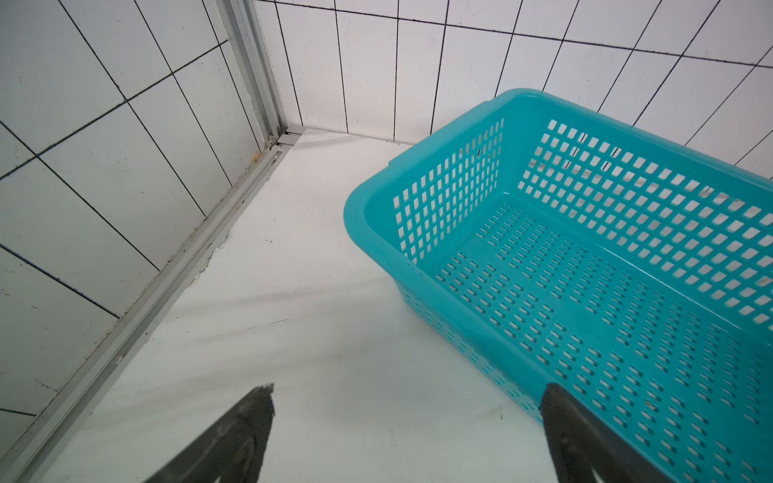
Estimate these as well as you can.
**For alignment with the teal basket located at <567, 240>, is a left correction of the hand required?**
nope

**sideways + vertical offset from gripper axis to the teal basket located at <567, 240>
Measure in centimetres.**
18.5 centimetres right; 4.5 centimetres down

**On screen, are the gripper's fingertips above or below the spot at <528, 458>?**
above

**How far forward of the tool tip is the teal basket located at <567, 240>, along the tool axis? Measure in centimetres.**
20.7 centimetres

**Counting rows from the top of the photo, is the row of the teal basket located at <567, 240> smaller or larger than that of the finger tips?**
smaller

